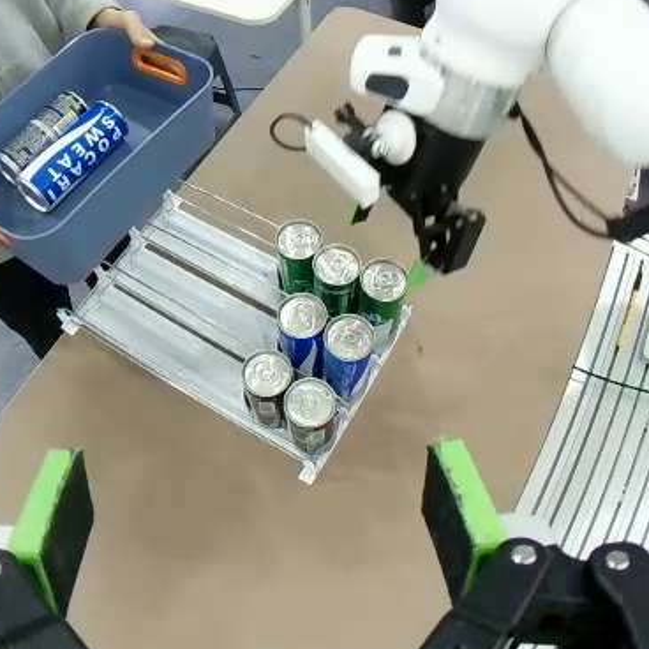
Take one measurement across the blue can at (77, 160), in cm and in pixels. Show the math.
Actual size ≈ 5.1 cm
Endpoints: (57, 139), (89, 173)
Size in pixels = sqrt((89 - 57)^2 + (173 - 139)^2) = 47 px
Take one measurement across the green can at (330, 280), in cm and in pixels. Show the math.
Actual size ≈ 4.4 cm
Endpoints: (315, 280), (357, 282)
Size in pixels = sqrt((357 - 315)^2 + (282 - 280)^2) = 42 px
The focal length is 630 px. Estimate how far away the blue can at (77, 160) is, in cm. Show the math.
Distance from the camera = focal length * actual size / size in pixels = 630 * 5.1 / 47 = 68.4 cm
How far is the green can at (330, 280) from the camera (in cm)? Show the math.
Distance from the camera = focal length * actual size / size in pixels = 630 * 4.4 / 42 = 66.0 cm
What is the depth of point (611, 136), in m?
0.387
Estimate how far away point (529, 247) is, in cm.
82.3
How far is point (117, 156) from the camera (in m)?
0.704
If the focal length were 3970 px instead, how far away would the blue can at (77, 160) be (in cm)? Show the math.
Distance from the camera = focal length * actual size / size in pixels = 3970 * 5.1 / 47 = 430.8 cm
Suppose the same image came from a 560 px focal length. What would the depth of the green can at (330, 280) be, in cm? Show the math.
Distance from the camera = focal length * actual size / size in pixels = 560 * 4.4 / 42 = 58.7 cm
